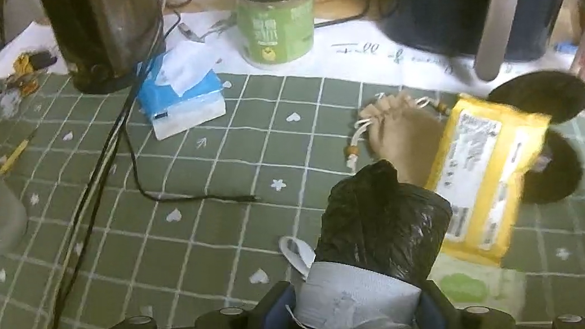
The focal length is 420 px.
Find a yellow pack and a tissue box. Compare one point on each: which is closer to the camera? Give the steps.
Yellow pack: at (489, 146), depth: about 34.0 cm
Tissue box: at (172, 113), depth: about 42.1 cm
Compare the depths: 34.0 < 42.1
Closer: yellow pack
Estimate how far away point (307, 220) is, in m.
0.39
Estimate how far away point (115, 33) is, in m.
0.43
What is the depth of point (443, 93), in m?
0.51
